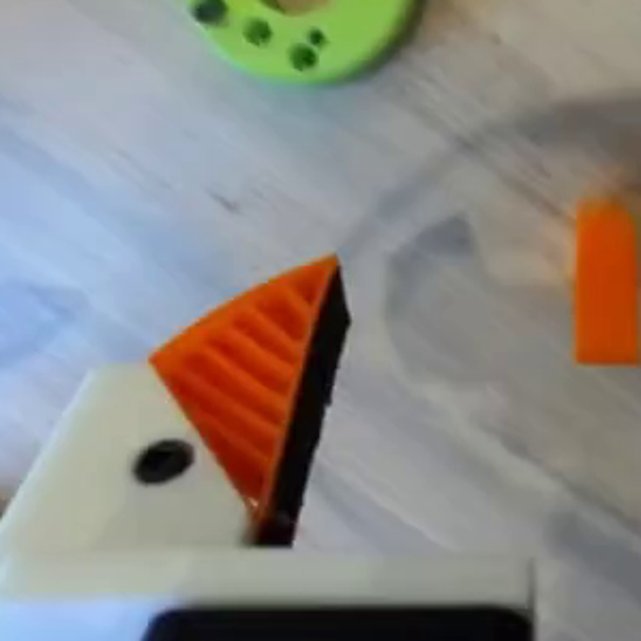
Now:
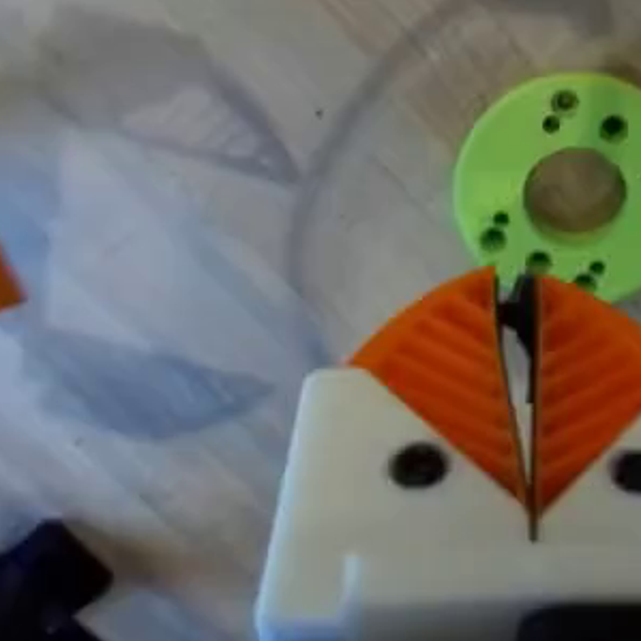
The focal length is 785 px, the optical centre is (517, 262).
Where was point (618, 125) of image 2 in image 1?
out of view
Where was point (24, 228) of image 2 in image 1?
out of view
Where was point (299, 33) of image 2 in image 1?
out of view
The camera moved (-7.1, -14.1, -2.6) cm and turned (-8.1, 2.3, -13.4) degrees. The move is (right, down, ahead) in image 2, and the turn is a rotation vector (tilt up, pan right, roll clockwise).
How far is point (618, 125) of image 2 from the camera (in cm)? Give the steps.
In image 1: out of view, so can't triangulate
Depth by eye ≈ 27.9 cm
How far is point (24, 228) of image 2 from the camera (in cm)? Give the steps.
In image 1: out of view, so can't triangulate
Depth by eye ≈ 32.5 cm
